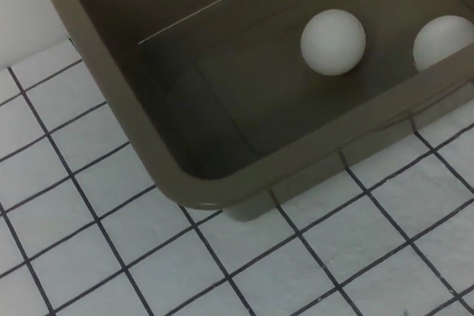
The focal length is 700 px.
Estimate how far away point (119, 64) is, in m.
0.374
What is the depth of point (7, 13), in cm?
46.2
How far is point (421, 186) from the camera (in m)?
0.410
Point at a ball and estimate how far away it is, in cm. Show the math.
Position in the image: (335, 31)
Opposite edges: (333, 9), (333, 75)
Size in pixels = 75 − 9 = 66 px
True size ≈ 3.9 cm
Distance from the camera = focal length × true size / size in pixels = 700 × 3.9 / 66 = 41.4 cm
